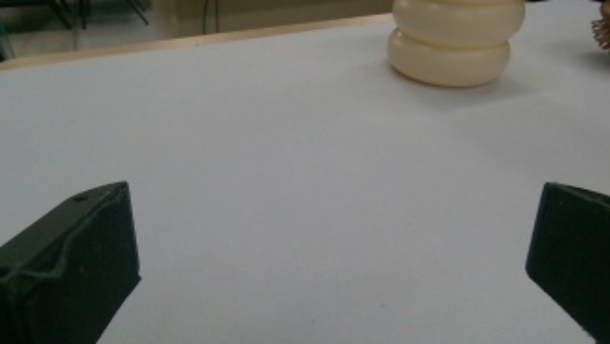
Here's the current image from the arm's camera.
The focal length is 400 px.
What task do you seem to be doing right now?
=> I seem to be moving over a table with my gripper open and empty, perhaps about to reach for an object.
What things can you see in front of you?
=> I can see two dark gripper fingers, a pale table with a tan edge, a cream-coloured ridged object, part of a brownish bristly object, and some dark legs in the background.
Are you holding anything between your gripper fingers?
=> No, nothing is held.
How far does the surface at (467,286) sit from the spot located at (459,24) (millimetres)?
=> 216
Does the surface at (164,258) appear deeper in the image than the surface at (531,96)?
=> Nope
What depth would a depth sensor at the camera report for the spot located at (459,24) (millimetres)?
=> 307
